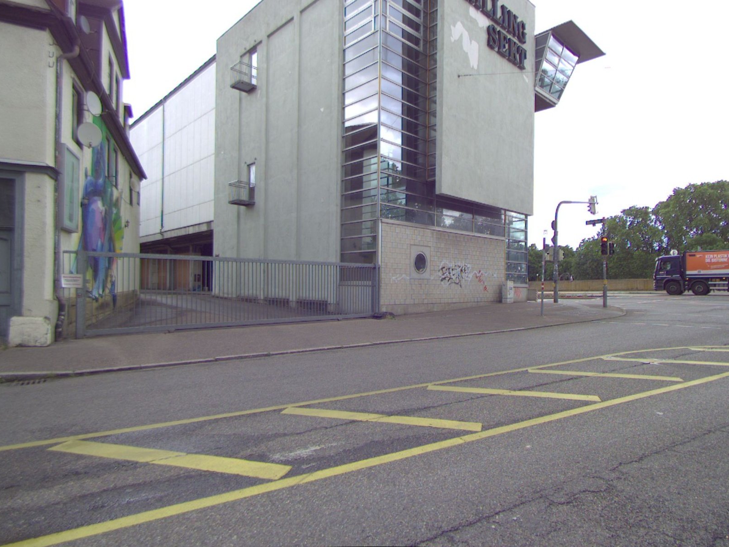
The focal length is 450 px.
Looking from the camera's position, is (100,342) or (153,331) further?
(153,331)

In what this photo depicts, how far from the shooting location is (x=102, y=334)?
10794 mm

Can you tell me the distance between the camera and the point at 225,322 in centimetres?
1317

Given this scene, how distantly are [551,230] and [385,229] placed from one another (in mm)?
12916

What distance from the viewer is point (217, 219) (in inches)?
1080

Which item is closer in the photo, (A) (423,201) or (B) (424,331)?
(B) (424,331)

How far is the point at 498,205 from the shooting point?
72.7 ft

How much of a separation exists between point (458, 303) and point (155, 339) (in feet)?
46.8

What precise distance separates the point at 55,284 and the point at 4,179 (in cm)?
230

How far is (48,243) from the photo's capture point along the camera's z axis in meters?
10.1

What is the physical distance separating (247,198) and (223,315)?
10248 mm

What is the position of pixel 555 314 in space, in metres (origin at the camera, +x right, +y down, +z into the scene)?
(7.18, 1.47, 16.62)

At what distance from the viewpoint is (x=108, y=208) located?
54.8 feet

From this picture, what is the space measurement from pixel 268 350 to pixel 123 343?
3.17 meters

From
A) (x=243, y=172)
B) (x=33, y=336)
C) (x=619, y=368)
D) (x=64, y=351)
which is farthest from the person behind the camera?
(x=243, y=172)

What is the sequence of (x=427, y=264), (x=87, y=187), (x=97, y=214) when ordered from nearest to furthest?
(x=87, y=187), (x=97, y=214), (x=427, y=264)

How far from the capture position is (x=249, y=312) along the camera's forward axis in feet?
54.8

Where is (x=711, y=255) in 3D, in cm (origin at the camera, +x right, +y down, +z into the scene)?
(2703, -130, 3397)

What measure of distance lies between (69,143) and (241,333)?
6464 millimetres

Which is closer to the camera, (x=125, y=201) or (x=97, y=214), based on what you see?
(x=97, y=214)

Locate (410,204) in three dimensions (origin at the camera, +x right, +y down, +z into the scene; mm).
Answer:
(1952, -2787, 19007)

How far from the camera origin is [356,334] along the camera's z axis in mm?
11668

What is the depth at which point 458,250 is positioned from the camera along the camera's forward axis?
21.2 m
